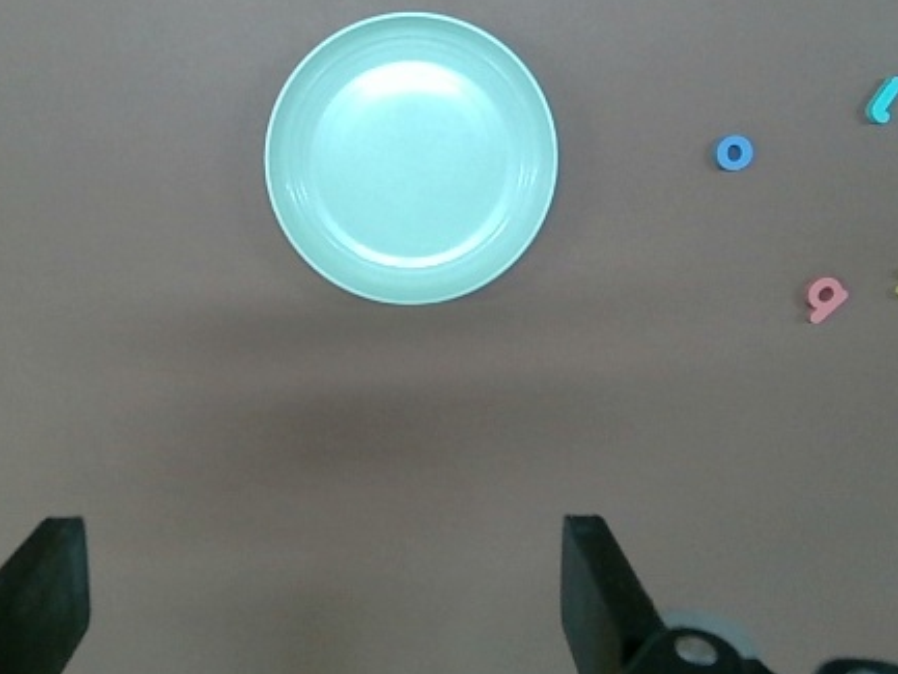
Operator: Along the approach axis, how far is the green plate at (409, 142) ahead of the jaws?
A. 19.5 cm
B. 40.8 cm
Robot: B
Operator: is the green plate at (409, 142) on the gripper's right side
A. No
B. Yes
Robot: B
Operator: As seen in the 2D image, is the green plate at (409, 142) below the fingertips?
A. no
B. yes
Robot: A
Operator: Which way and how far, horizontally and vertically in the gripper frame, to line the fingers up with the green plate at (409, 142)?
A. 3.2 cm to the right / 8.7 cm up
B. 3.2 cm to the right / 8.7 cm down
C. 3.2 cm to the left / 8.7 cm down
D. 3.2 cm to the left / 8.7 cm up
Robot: A
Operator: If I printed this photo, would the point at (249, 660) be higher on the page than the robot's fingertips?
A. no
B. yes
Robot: A
